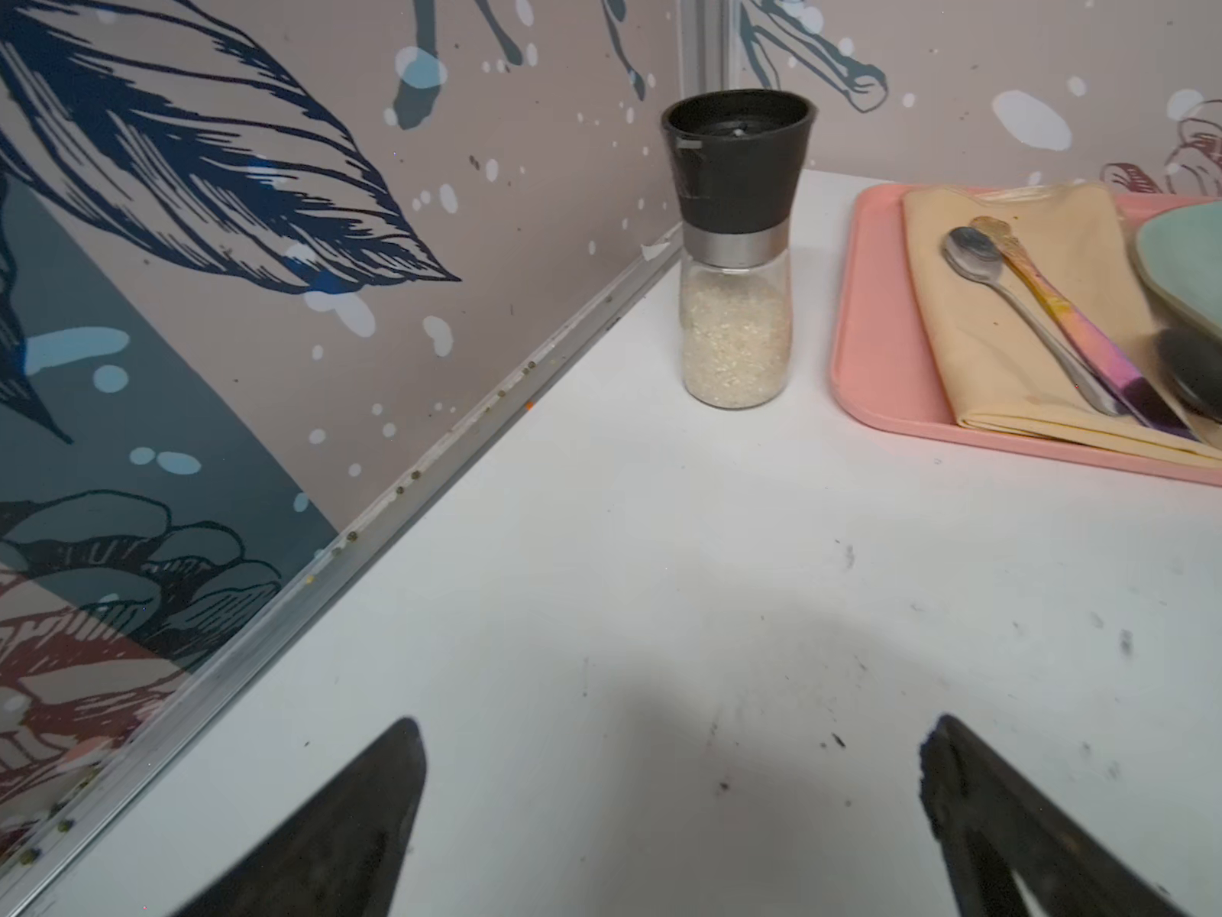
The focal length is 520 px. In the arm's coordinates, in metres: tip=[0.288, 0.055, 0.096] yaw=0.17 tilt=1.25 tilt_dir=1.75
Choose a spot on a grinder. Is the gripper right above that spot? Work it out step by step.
Grinder: pixel (734, 254)
Where the gripper would land: (685, 842)
Offset right in the picture: about 0.028 m
Offset up in the picture: about 0.187 m
Picture right, in the arm's axes = (cos(yaw), sin(yaw)) = (cos(0.17), sin(0.17)) = (0.986, 0.169)
Picture up, in the arm's axes = (-sin(yaw), cos(yaw)) = (-0.169, 0.986)
Move = offset right * picture right + offset up * picture up = 0.028 * (0.986, 0.169) + 0.187 * (-0.169, 0.986) = (-0.004, 0.189) m
Target = tip + move = (0.288, 0.055) + (-0.004, 0.189) = (0.284, 0.244) m
Distance to move = sqrt((-0.004)^2 + 0.189^2) = 0.189 m
Lined up (within 0.02 m)? 0.189 >= 0.02, so no
